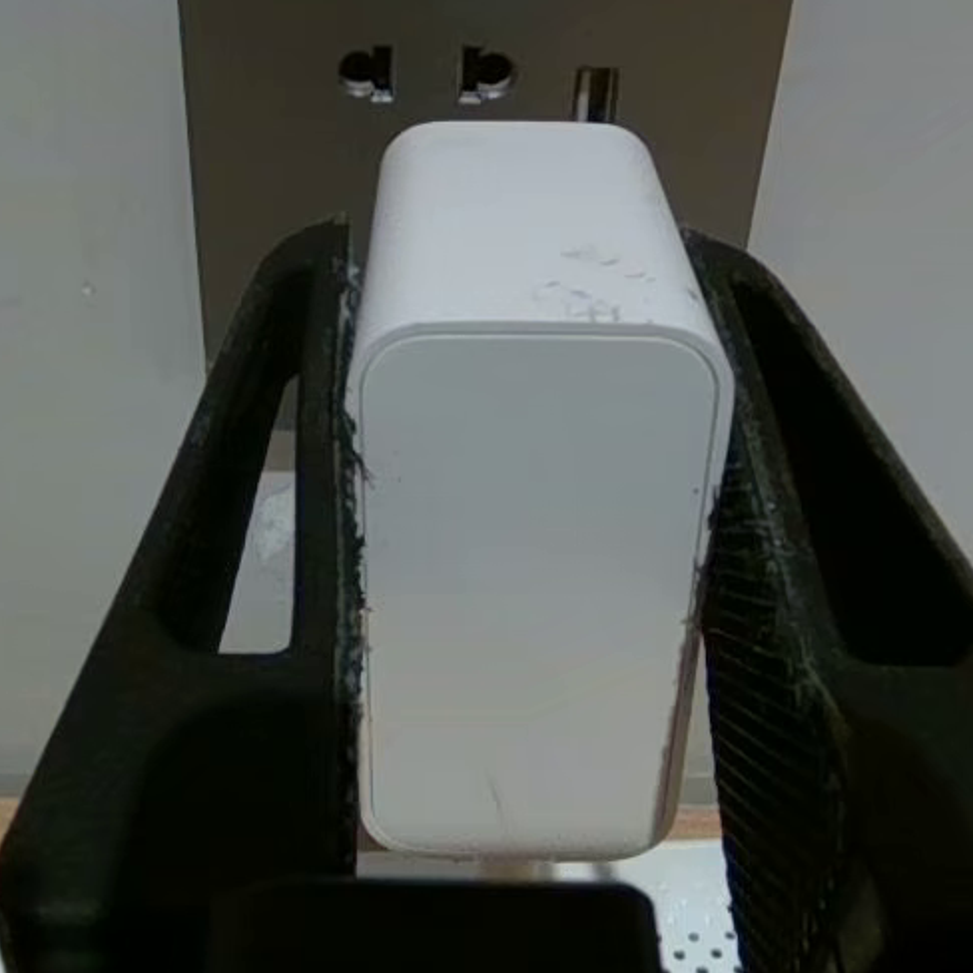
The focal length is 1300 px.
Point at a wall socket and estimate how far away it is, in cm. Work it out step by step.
Position in the image: (282, 128)
Edges: (188, 128), (777, 92)
Size in the image = √((777 − 188)² + (128 − 92)²) = 590 px
Physical size ≈ 8.0 cm
Distance from the camera = focal length × physical size / size in the image = 1300 × 8.0 / 590 = 17.6 cm
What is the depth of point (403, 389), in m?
0.087
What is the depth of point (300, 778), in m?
0.071
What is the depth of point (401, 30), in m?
0.171
